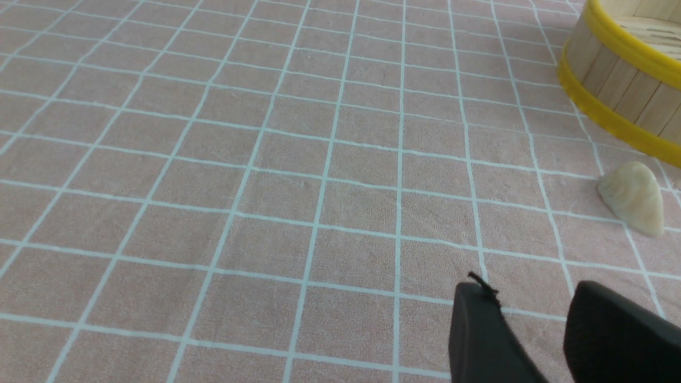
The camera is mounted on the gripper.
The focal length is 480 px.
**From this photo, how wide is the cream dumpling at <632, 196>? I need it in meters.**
0.033

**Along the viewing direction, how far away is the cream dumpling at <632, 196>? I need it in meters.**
0.319

